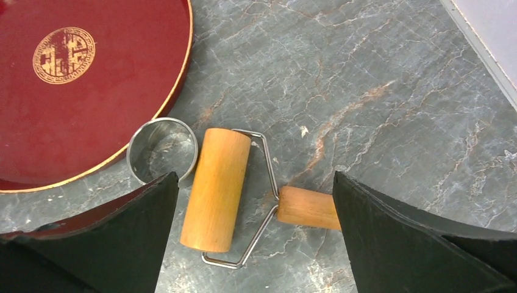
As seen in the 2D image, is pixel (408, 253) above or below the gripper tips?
In the 2D image, pixel (408, 253) is below the gripper tips.
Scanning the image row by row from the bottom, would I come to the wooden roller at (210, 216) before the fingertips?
Yes.
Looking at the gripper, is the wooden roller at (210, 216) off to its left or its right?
Left, as far as I can tell.
